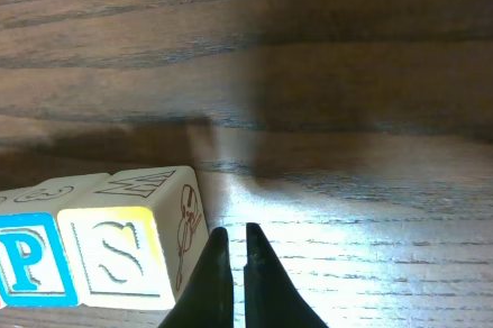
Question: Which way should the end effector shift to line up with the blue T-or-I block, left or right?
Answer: left

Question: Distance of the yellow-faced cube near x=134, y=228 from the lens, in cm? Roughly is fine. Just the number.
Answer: 9

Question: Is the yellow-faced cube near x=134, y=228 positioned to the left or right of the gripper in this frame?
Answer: left

